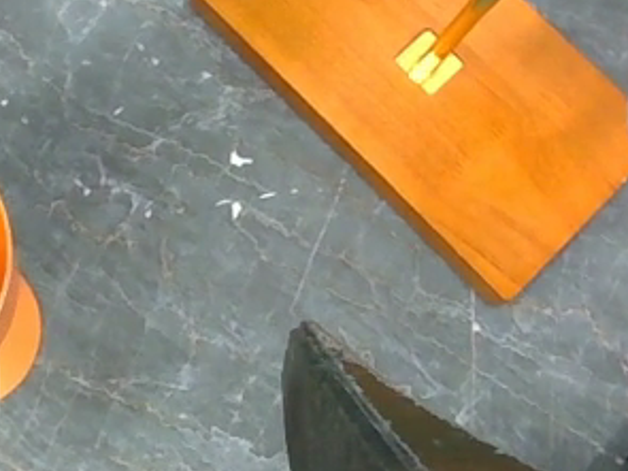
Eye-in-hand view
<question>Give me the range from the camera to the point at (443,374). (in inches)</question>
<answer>17.8 in</answer>
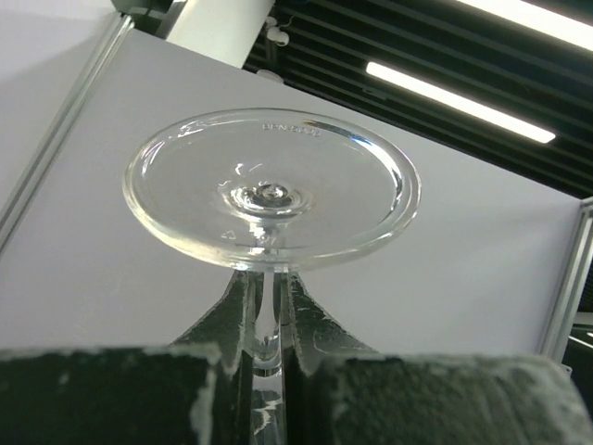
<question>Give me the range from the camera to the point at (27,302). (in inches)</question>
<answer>28.4 in</answer>
